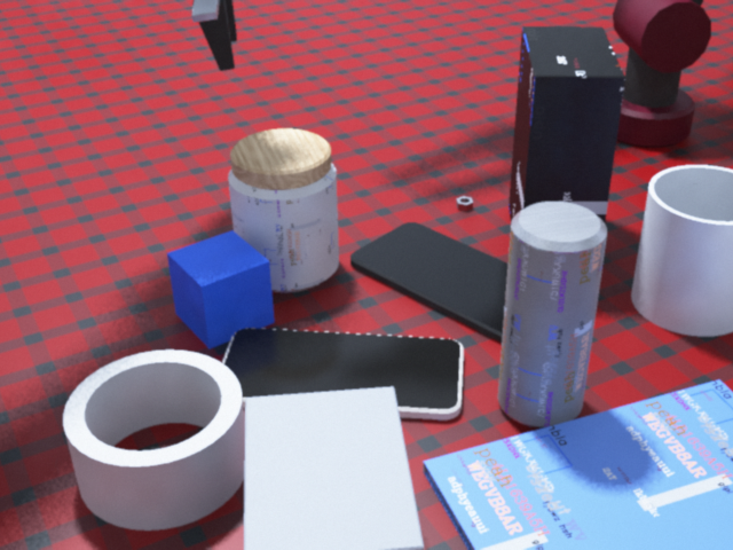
The distance between the lens and the phone at (351, 366) is 63.8 cm.
The distance between the lens and the point at (434, 233) is 77.8 cm.
The distance between the lens and the point at (567, 372) is 57.0 cm.
The distance between the lens and the mug at (700, 254) is 63.9 cm.
